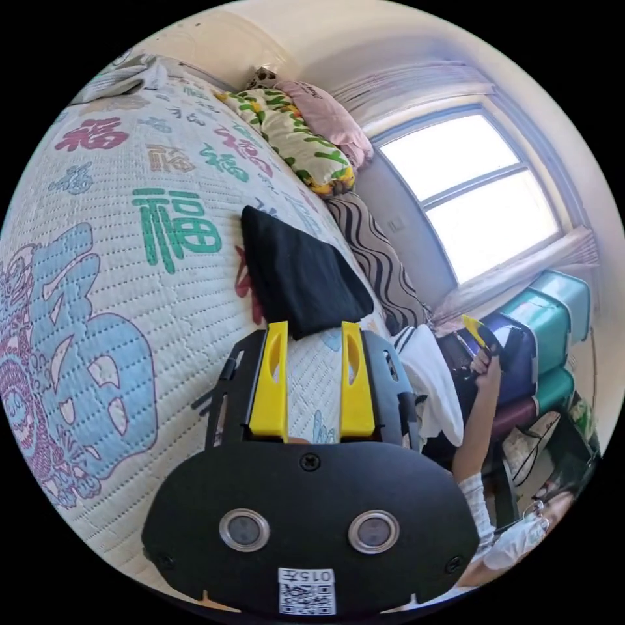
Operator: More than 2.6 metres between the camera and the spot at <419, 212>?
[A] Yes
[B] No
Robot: B
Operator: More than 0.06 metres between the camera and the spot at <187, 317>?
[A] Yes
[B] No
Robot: A
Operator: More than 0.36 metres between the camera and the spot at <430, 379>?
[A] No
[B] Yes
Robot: A
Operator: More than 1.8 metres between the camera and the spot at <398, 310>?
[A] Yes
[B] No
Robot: B
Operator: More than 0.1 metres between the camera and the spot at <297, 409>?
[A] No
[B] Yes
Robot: B
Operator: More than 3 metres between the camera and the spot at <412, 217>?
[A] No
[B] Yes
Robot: A
